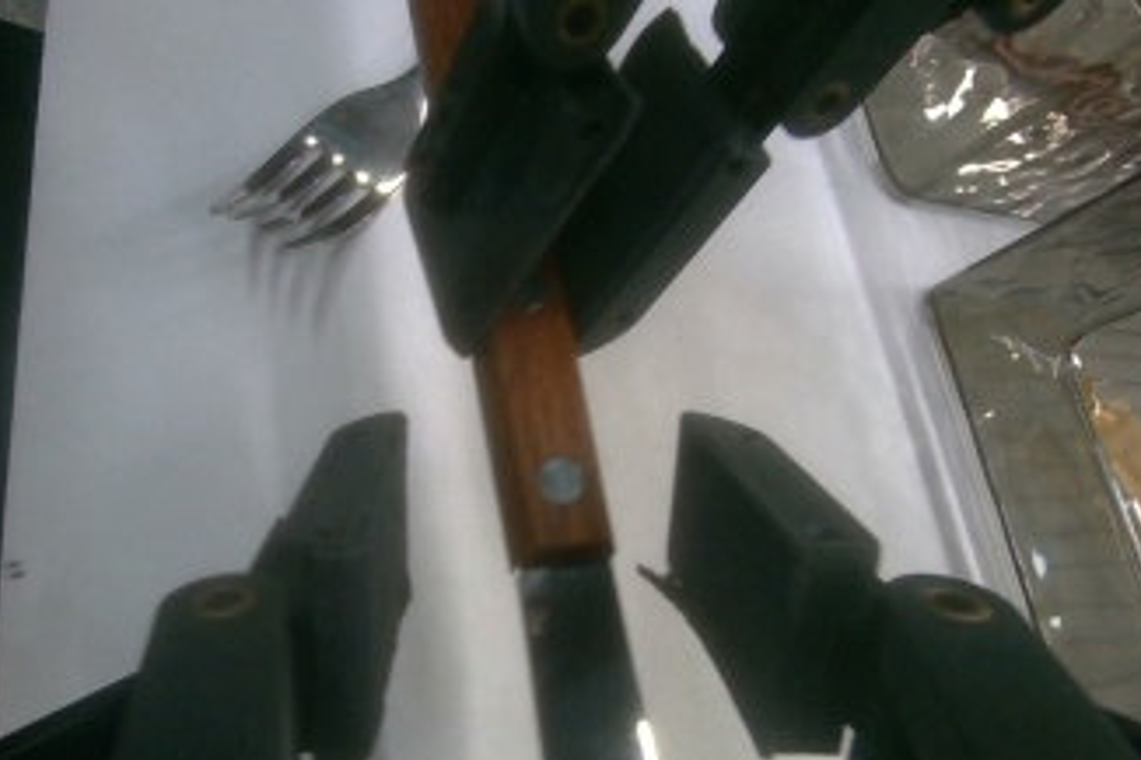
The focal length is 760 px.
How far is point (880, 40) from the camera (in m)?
0.081
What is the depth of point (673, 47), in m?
0.092
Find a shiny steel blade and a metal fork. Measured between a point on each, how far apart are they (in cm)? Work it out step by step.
Shiny steel blade: pixel (589, 719), depth ≈ 8.7 cm
Metal fork: pixel (330, 159), depth ≈ 16.6 cm
Gap across the image ≈ 10.2 cm
Depth gap = 16.6 - 8.7 = 7.9 cm
Straight-line distance = √(gap across the image² + depth gap²) = √(10.2² + 7.9²) = 12.9 cm
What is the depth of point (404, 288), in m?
0.164
